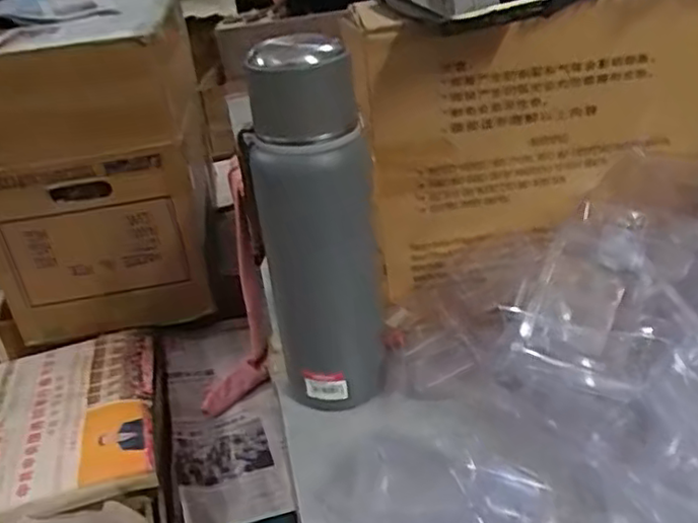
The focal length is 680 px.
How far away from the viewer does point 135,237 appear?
44.76 inches

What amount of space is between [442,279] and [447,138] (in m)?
0.127

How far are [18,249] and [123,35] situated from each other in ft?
1.268

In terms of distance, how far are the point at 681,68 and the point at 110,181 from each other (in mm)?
827

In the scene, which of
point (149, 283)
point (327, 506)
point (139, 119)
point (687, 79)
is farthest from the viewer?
point (149, 283)

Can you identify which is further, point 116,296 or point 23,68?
point 116,296

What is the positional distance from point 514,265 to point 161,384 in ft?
2.253

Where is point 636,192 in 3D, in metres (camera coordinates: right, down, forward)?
(0.238, -0.057, 0.565)

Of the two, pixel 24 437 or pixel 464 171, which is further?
pixel 24 437

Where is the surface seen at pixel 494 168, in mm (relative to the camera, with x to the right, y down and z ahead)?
(117, -74, 547)

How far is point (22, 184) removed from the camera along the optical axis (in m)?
1.064

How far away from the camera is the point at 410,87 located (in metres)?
0.519

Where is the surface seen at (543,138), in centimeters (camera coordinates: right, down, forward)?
(15.5, -9.8, 54.4)

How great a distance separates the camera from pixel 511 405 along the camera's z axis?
490 mm

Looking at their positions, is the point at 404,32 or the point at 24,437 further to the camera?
the point at 24,437

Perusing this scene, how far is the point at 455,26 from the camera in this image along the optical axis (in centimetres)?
44.2

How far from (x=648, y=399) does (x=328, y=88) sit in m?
0.290

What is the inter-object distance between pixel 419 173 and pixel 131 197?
26.80 inches

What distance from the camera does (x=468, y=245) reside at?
58.3 cm

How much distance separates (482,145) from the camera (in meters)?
0.536

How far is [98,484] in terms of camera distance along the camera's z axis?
910mm

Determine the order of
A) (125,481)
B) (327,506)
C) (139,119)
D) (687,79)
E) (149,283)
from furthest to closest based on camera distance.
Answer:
(149,283)
(139,119)
(125,481)
(687,79)
(327,506)

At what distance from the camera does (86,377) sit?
1078mm
